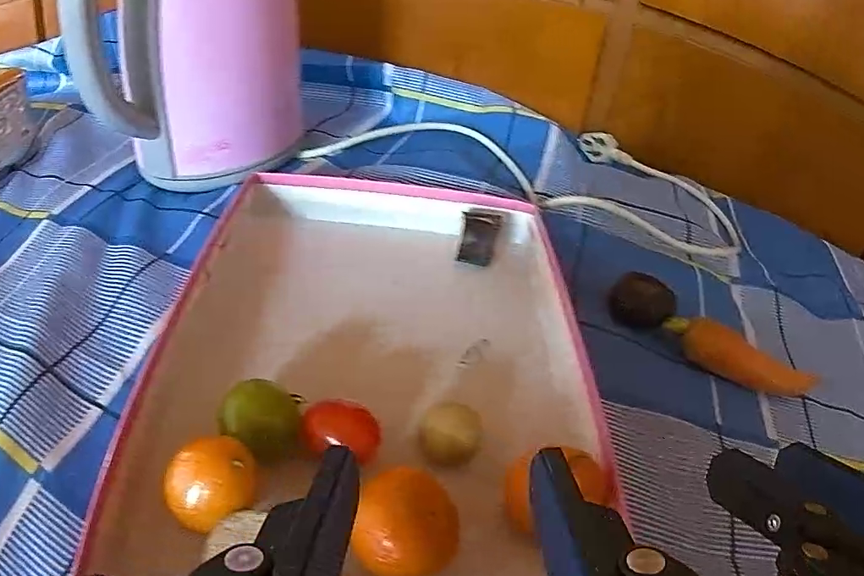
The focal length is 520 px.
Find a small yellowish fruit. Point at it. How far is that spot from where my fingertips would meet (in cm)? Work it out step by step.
Where the fingertips would meet: pixel (440, 458), depth ≈ 13.1 cm
Small yellowish fruit: pixel (452, 430), depth ≈ 20.6 cm
Ahead = object depth − fingertip depth = 20.6 − 13.1 = 7.5 cm
Right of the fingertips ≈ 0.5 cm
Down from the fingertips ≈ 0.8 cm
Distance = √(ahead² + right² + down²) = √(7.5² + 0.5² + 0.8²) = 7.6 cm
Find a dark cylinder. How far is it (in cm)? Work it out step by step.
Pixel: (480, 235)
Edge pixels: (476, 266), (485, 209)
Apparent size = √((485 − 476)² + (266 − 209)²) = 58 px
Real size ≈ 3.5 cm
Depth = focal length × real size / apparent size = 520 × 3.5 / 58 = 31.4 cm
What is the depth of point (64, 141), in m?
0.395
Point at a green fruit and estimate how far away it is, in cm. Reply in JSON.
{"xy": [257, 418], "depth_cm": 18.4}
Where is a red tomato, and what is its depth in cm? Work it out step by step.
Pixel: (343, 426)
Edge pixels: (302, 416), (381, 440)
Apparent size = √((381 − 302)² + (440 − 416)²) = 83 px
Real size ≈ 3.2 cm
Depth = focal length × real size / apparent size = 520 × 3.2 / 83 = 20.0 cm
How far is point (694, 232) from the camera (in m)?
0.386
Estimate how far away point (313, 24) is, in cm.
46.7
